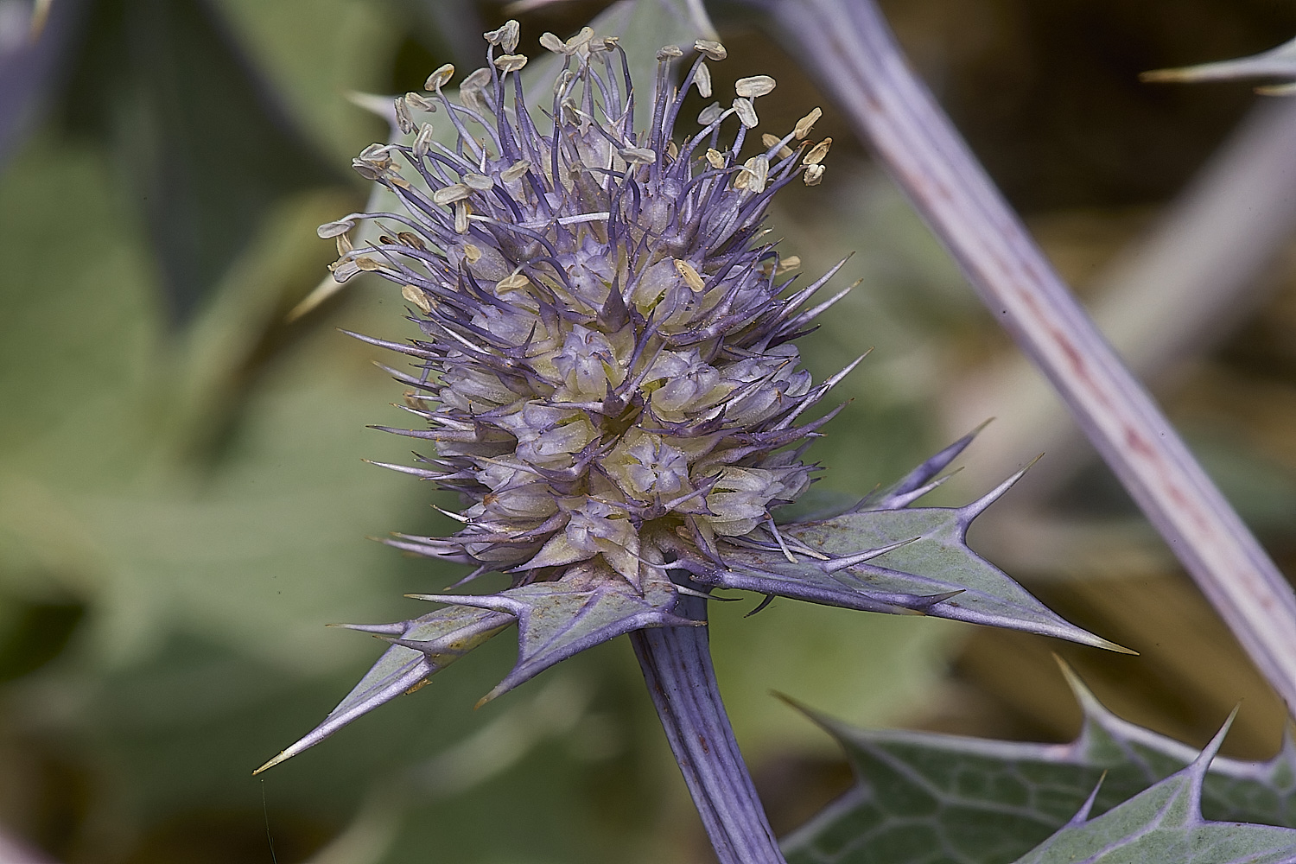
the depth at the flower head dome at <619, 372>?
1) 187 mm 2) 111 mm 3) 66 mm
3
Need depth of the silvery green leaf at <892, 566> from the camera.
1) 138 mm 2) 289 mm 3) 32 mm 4) 66 mm
4
